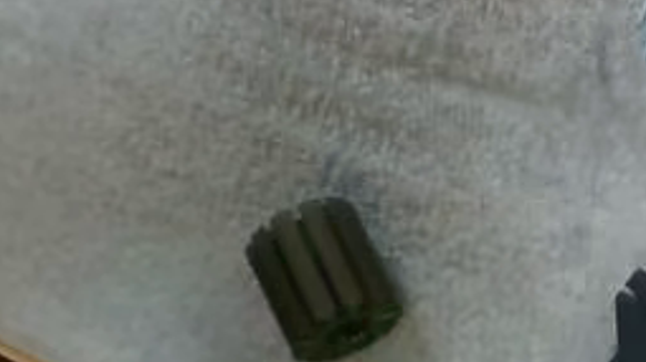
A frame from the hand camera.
Compared to 0.74 in, is the dark ribbed cylinder near column 328, row 282 wider? Reply YES or NO. YES
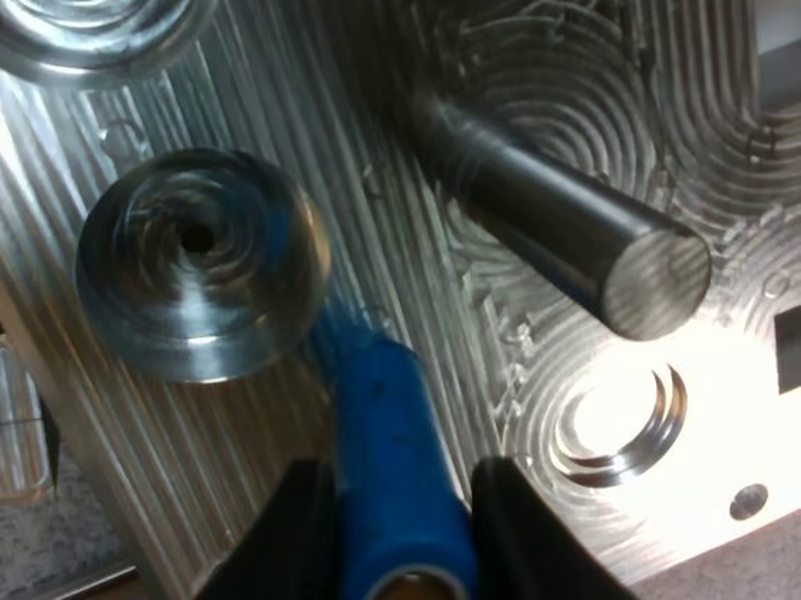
Compared to 3 in, is the round pocket near column 200, row 260 wider? Reply YES or NO. NO
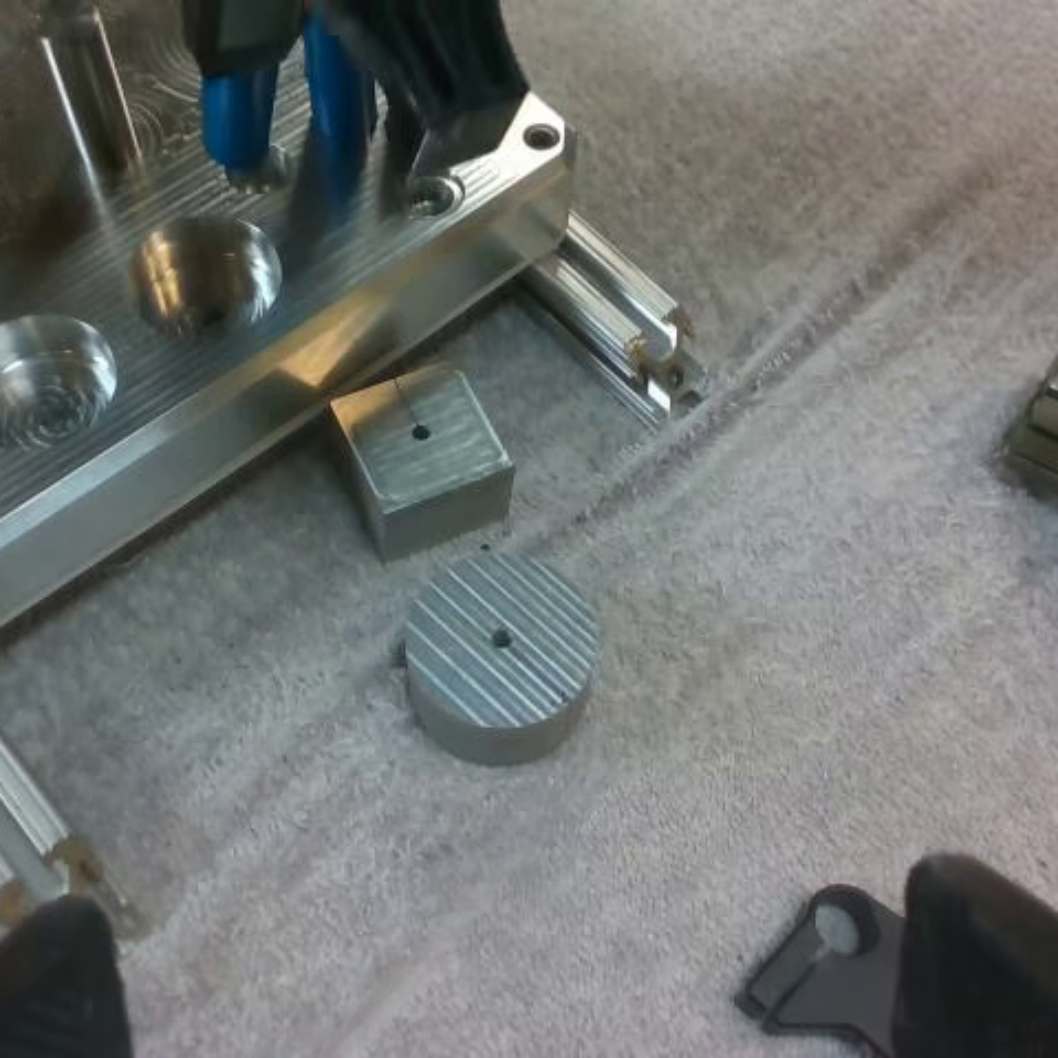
Compared to 3.2 in, is the small square block near column 419, row 461 wider? Reply YES or NO. NO
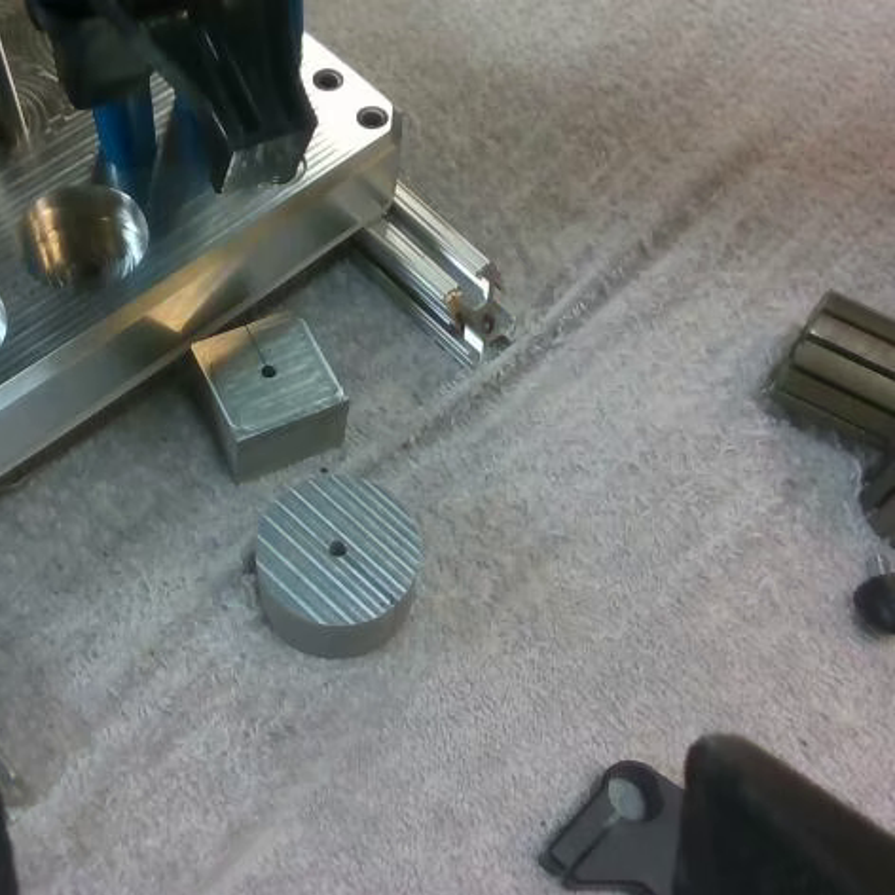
Compared to 1 in, is the round grey disc near column 340, row 562 wider? Reply YES or NO. YES
